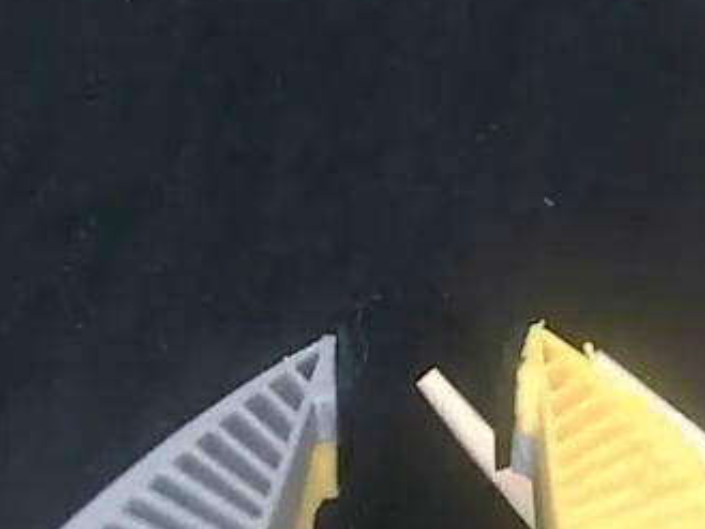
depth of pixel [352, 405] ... 15.4 cm.
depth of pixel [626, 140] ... 16.1 cm.
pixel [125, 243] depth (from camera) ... 15.2 cm.
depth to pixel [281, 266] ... 15.4 cm.
